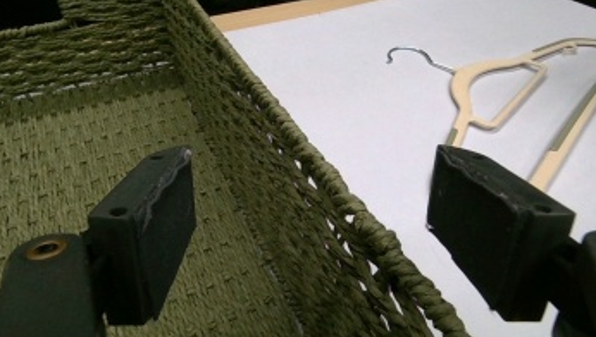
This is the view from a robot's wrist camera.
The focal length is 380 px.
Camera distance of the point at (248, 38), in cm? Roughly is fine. approximately 47 centimeters
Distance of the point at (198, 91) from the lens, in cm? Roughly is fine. approximately 30 centimeters
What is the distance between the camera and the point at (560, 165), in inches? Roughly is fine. approximately 13 inches
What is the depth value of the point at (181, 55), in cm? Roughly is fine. approximately 32 centimeters
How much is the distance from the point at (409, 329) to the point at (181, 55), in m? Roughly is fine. approximately 0.29 meters
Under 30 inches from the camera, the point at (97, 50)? yes
